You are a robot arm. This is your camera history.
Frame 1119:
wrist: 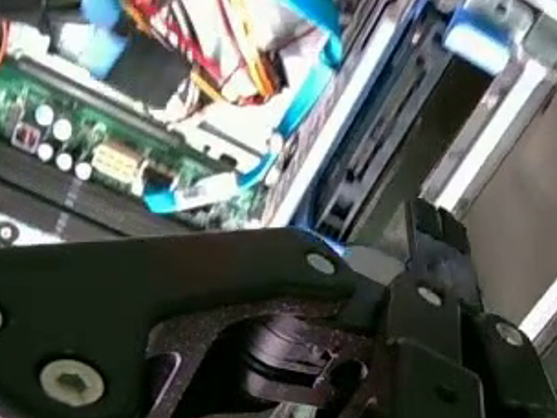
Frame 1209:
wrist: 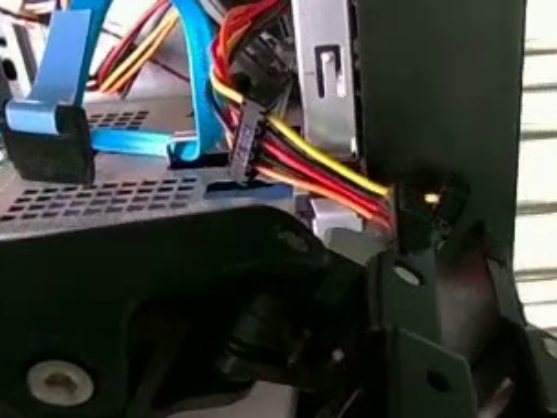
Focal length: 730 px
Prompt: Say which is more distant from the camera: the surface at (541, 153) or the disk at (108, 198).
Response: the surface at (541, 153)

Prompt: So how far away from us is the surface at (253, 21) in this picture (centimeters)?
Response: about 20.1 cm

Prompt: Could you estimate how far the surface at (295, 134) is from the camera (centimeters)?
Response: about 16.6 cm

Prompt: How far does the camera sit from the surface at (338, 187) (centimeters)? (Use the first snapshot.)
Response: about 21.1 cm

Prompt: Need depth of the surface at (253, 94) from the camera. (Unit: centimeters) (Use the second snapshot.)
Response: about 16.5 cm

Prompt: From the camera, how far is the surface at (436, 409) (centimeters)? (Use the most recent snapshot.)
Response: about 8.5 cm

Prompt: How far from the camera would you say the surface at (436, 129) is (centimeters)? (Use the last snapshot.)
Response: about 16.4 cm

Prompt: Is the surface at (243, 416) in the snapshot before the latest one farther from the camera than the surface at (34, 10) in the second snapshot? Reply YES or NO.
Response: NO

